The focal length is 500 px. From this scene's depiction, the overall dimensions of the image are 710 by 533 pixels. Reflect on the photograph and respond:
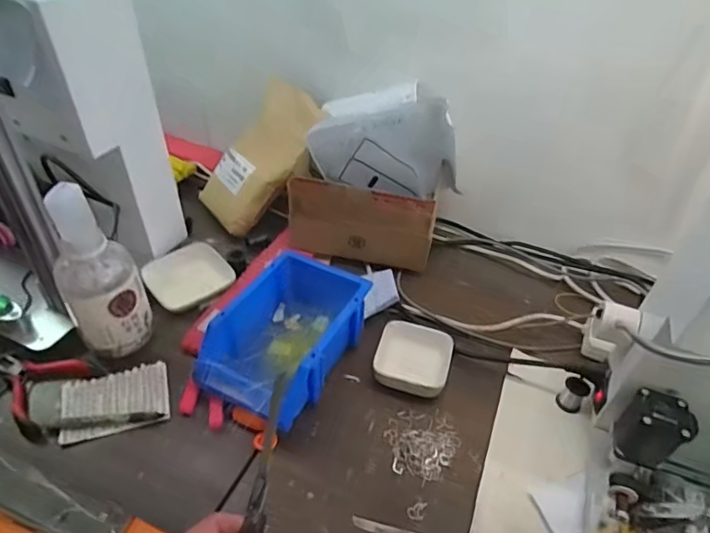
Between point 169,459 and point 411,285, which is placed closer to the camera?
point 169,459

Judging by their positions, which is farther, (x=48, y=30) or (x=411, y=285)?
(x=411, y=285)

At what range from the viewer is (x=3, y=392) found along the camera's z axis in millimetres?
557

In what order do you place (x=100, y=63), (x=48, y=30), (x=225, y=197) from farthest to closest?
(x=225, y=197)
(x=100, y=63)
(x=48, y=30)

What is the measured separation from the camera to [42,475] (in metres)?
0.471

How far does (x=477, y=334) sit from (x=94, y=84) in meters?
0.510

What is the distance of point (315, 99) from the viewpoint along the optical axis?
0.727 metres

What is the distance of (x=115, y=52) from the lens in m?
0.530

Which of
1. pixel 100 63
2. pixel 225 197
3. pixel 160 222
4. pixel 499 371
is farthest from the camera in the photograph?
pixel 225 197

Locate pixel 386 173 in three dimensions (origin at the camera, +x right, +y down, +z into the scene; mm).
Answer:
(43, -127, 687)

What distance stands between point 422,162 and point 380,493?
414 mm

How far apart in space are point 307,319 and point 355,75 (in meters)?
0.362

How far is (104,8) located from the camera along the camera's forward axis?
50.1 centimetres

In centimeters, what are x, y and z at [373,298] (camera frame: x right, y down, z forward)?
(2.5, 4.2, 66.0)

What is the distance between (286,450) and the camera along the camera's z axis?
50.9 centimetres

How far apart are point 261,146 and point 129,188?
0.203 metres

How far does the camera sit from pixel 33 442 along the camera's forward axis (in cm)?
50.9

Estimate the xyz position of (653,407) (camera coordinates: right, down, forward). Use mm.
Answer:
(262, 124, 436)

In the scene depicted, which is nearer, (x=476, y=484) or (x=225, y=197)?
(x=476, y=484)

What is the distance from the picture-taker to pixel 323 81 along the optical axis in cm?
72.0

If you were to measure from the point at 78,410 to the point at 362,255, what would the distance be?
0.378m

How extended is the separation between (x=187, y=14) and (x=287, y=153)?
0.895 feet

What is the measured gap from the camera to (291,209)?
66.7cm
